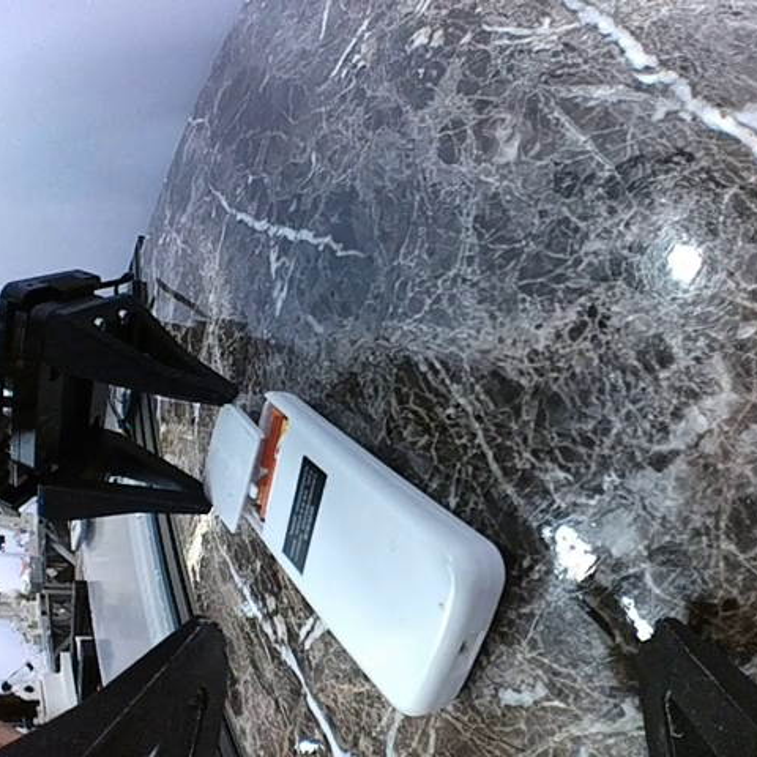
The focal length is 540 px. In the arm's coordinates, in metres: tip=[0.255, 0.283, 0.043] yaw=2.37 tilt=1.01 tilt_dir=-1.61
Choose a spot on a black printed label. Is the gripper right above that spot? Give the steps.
Black printed label: at (311, 484)
Where the gripper would land: (547, 622)
Offset right in the image ≈ -0.077 m
Offset up in the image ≈ 0.036 m
Image right, in the arm's axes = (cos(yaw), sin(yaw)) = (cos(2.37), sin(2.37)) = (-0.717, 0.697)
Image up, in the arm's axes = (-sin(yaw), cos(yaw)) = (-0.697, -0.717)
Move = offset right × image right + offset up × image up = -0.077 × (-0.717, 0.697) + 0.036 × (-0.697, -0.717) = (0.030, -0.079) m
Target = tip + move = (0.255, 0.283) + (0.030, -0.079) = (0.285, 0.204) m
Length of the move = √(0.030² + (-0.079)²) = 0.085 m
Lined up (within 0.02 m)? 0.085 ≥ 0.02, so no
